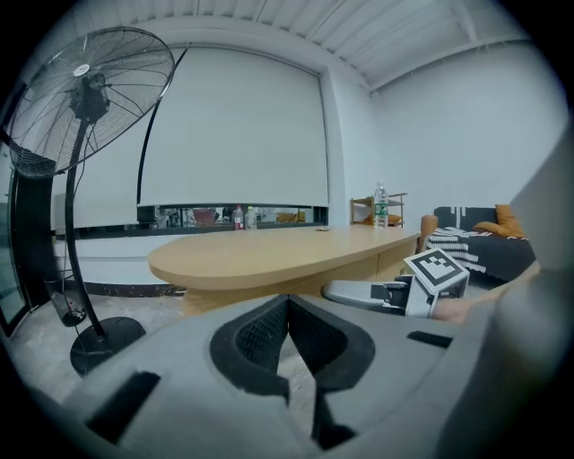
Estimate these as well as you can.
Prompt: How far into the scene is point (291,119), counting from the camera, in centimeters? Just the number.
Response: 119.5

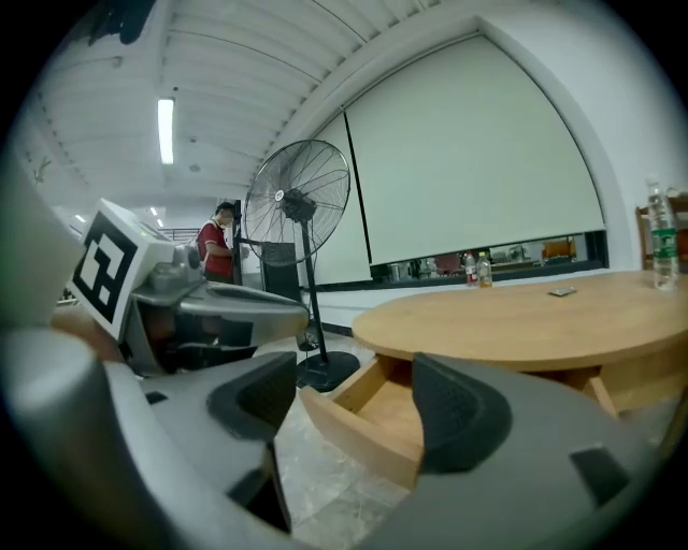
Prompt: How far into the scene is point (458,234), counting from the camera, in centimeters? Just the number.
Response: 95.0

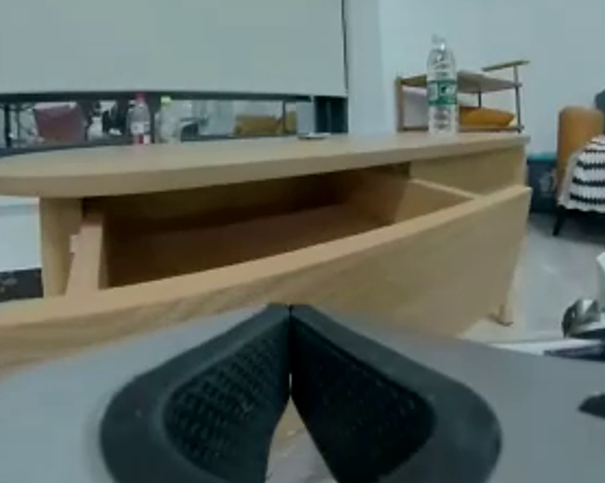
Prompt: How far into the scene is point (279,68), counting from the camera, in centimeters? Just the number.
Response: 124.6

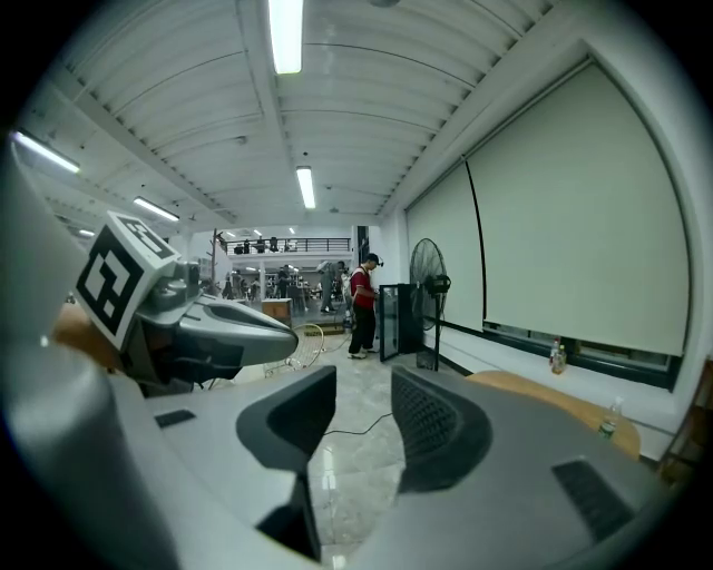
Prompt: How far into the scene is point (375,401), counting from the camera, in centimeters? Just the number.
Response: 136.4

